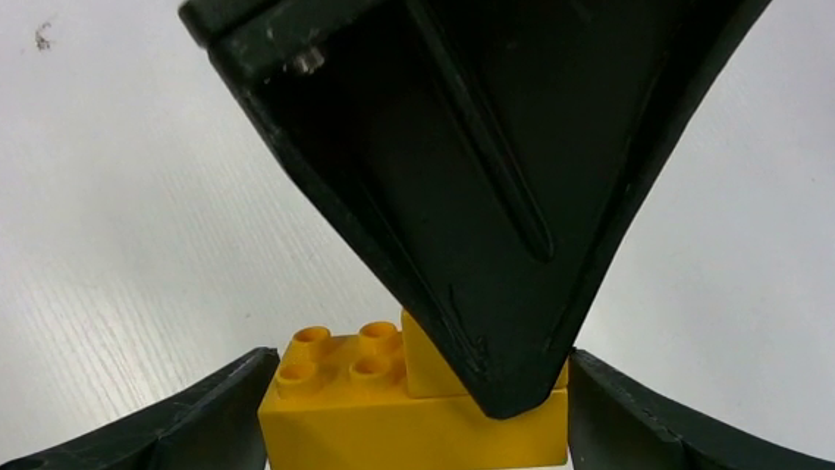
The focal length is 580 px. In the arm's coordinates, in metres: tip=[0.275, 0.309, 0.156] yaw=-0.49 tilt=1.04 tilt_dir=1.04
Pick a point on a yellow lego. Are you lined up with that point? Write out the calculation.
Yellow lego: at (341, 414)
Going straight down, the gripper lands at: (416, 360)
Error right in the picture ~ -0.017 m
Error up in the picture ~ -0.013 m
Picture right, in the arm's axes = (cos(yaw), sin(yaw)) = (cos(-0.49), sin(-0.49)) = (0.882, -0.471)
Picture up, in the arm's axes = (-sin(yaw), cos(yaw)) = (0.471, 0.882)
Move = error right * picture right + error up * picture up = -0.017 * (0.882, -0.471) + (-0.013) * (0.471, 0.882) = (-0.021, -0.003) m
Target = tip + move = (0.275, 0.309) + (-0.021, -0.003) = (0.254, 0.306) m
Distance to move = sqrt((-0.021)**2 + (-0.003)**2) = 0.021 m
Lined up (within 0.02 m)? 0.021 >= 0.02, so no
